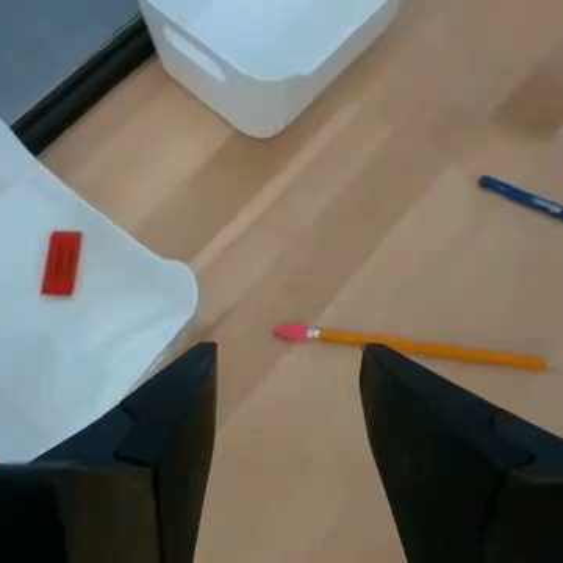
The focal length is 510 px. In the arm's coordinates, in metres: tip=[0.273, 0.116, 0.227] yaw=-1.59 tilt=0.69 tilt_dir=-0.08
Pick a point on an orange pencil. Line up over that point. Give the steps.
Orange pencil: at (294, 330)
Spot straight below the gripper: (241, 436)
Error right in the picture ≈ 0.036 m
Error up in the picture ≈ 0.070 m
Picture right, in the arm's axes = (cos(yaw), sin(yaw)) = (cos(-1.59), sin(-1.59)) = (-0.019, -1.000)
Picture up, in the arm's axes = (-sin(yaw), cos(yaw)) = (1.000, -0.019)
Move = error right × picture right + error up × picture up = 0.036 × (-0.019, -1.000) + 0.070 × (1.000, -0.019) = (0.069, -0.037) m
Goal = tip + move = (0.273, 0.116) + (0.069, -0.037) = (0.342, 0.079) m
Length of the move = √(0.069² + (-0.037)²) = 0.078 m
Lined up to begin with (within 0.02 m)? 0.078 ≥ 0.02, so no
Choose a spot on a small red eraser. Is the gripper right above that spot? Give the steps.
Small red eraser: at (66, 240)
Spot straight below the gripper: (241, 436)
Error right in the picture ≈ -0.126 m
Error up in the picture ≈ 0.134 m
Picture right, in the arm's axes = (cos(yaw), sin(yaw)) = (cos(-1.59), sin(-1.59)) = (-0.019, -1.000)
Picture up, in the arm's axes = (-sin(yaw), cos(yaw)) = (1.000, -0.019)
Move = error right × picture right + error up × picture up = -0.126 × (-0.019, -1.000) + 0.134 × (1.000, -0.019) = (0.136, 0.123) m
Goal = tip + move = (0.273, 0.116) + (0.136, 0.123) = (0.409, 0.239) m
Length of the move = √(0.136² + 0.123²) = 0.183 m
Lined up (within 0.02 m)? 0.183 ≥ 0.02, so no
